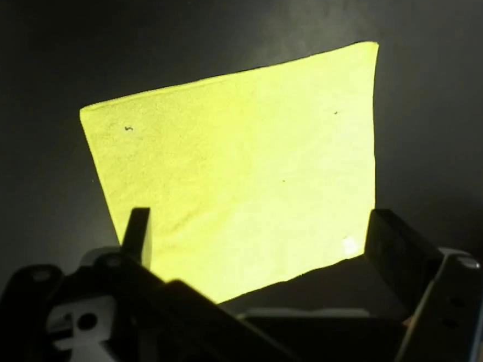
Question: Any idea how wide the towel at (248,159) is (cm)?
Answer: 36.2 centimeters

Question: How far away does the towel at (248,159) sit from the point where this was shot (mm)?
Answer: 498 millimeters

